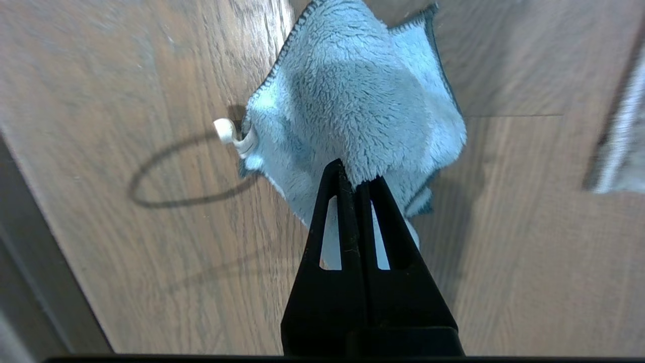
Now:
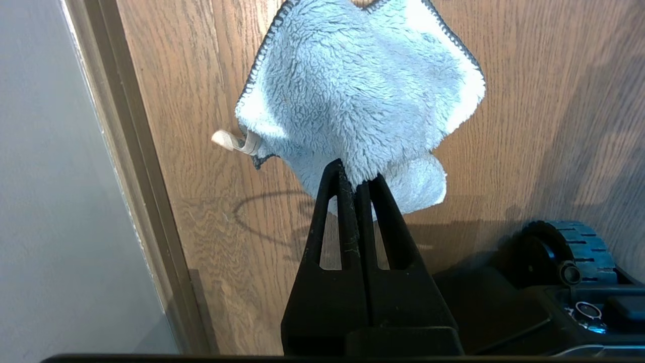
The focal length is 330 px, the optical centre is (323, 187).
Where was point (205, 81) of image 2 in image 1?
[182, 283]
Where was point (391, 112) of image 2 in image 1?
moved
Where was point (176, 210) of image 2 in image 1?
out of view
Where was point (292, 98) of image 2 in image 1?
moved
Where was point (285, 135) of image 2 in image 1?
moved
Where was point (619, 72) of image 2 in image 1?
out of view
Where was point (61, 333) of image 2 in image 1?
out of view
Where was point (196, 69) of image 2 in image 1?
[167, 269]
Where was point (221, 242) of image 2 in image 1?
out of view
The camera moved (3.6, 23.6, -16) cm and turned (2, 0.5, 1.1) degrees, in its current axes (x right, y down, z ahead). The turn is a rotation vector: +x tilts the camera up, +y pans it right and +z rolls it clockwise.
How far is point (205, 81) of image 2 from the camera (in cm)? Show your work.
Match in image 1: (182, 283)
Lens distortion: small
With the camera's turn undone = (182, 283) rotated by (-2, -0.5, -1.1) degrees = (179, 299)
Shift in y = 299 - 81 = 218 px
Pixels from centre = 299 - 187 = 112 px
Depth = (focal length * move down - pixels from centre * move ahead) / shift = (330 * 23.6 - 112 * (-16)) / 218 = (7788 - (-1792)) / 218 = 9580 / 218 = 43.9 cm
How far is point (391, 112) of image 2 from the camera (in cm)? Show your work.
Match in image 1: it moved, so can't triangulate
Depth by eye ≈ 13.6 cm
